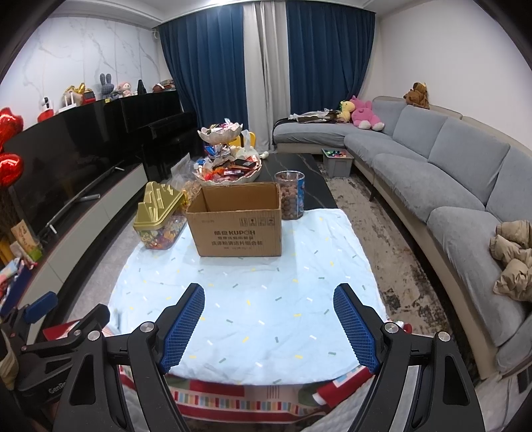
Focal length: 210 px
Q1. Would turning the camera right reduce the error in centring the gold lid?
A1. no

Q2. Hit the gold lid from its right side, as seen in the image: would it move toward the picture's middle?
A2. no

